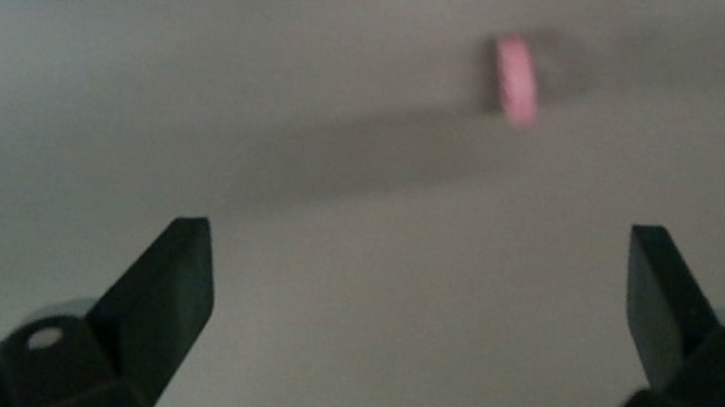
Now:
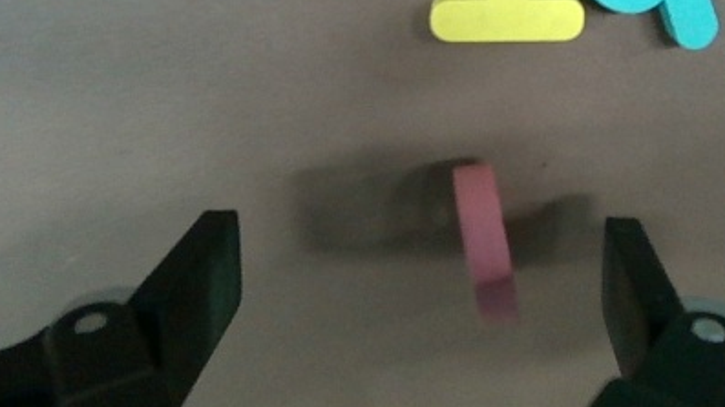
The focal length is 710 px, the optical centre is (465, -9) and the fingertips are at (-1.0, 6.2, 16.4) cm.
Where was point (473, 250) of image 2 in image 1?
[510, 91]
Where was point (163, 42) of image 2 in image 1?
out of view
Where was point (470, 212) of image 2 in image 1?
[510, 70]
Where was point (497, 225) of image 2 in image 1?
[527, 78]
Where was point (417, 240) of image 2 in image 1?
[472, 84]
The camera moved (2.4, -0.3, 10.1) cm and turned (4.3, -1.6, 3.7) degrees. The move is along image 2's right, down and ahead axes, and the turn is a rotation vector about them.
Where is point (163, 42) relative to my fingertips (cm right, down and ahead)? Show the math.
In image 1: out of view, so can't triangulate
Estimated depth: about 15.2 cm
Right of the camera = (x - centre x) * depth / focal length = (163 - 465) * 15.2 / 710 = -6.5 cm
Down from the camera = (y - centre y) * depth / focal length = (42 - (-9)) * 15.2 / 710 = 1.1 cm
Offset = (right, down, depth) - fingertips = (-6.5, 1.1, 15.2) - (-1.0, 6.2, 16.4) = (-5.5, -5.1, -1.2) cm
Between the fingers? no
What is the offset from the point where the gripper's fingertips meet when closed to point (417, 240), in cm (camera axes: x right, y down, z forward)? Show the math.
In image 1: (472, 84)
Lens distortion: small
Without the rotation = (472, 84) rotated by (-4.3, 1.6, -3.7) degrees = (500, 138)
Shift in y = 138 - 240 = -102 px
Pixels from centre = 138 - (-9) = 147 px
Depth = (focal length * move down - pixels from centre * move ahead) / shift = (710 * (-0.3) - 147 * 10.1) / (-102) = (-213 - 1484.7) / (-102) = -1697.7 / (-102) = 16.6 cm
Right of the camera = (x - centre x) * depth / focal length = (417 - 465) * 16.6 / 710 = -1.1 cm
Down from the camera = (y - centre y) * depth / focal length = (240 - (-9)) * 16.6 / 710 = 5.8 cm
Offset = (right, down, depth) - fingertips = (-1.1, 5.8, 16.6) - (-1.0, 6.2, 16.4) = (-0.1, -0.4, 0.2) cm
Between the fingers? yes
